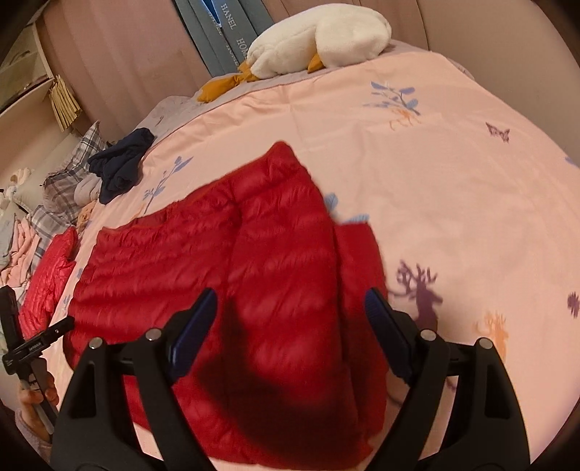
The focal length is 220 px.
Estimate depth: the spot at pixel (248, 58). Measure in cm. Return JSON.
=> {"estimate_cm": 60.5}
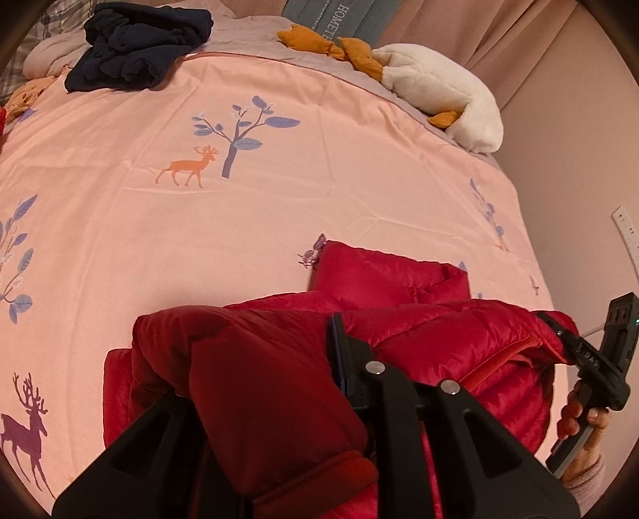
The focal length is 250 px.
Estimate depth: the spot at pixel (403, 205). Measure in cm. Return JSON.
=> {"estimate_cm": 35.2}
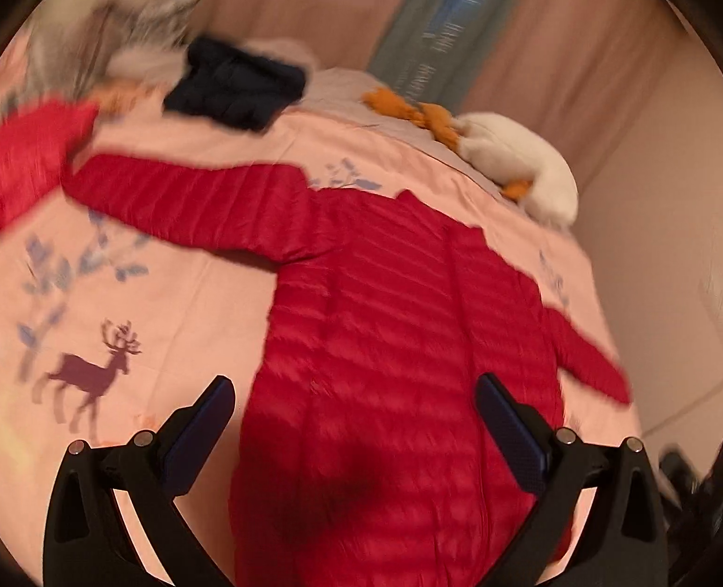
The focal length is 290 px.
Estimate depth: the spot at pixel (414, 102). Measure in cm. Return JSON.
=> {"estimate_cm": 110.5}
